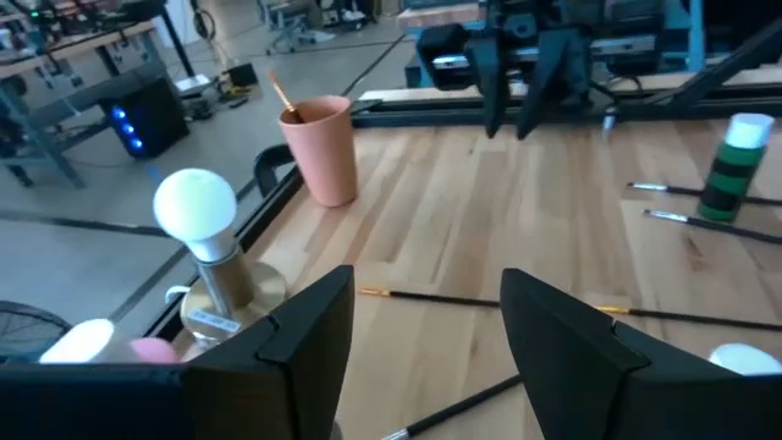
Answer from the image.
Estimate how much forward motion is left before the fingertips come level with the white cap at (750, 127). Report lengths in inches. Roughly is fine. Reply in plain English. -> Only counting the approach direction, the white cap at (750, 127) is forward of the fingertip plane by 10 inches.
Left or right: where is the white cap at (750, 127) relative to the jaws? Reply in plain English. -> Horizontally, the white cap at (750, 127) is offset from the gripper to the right.
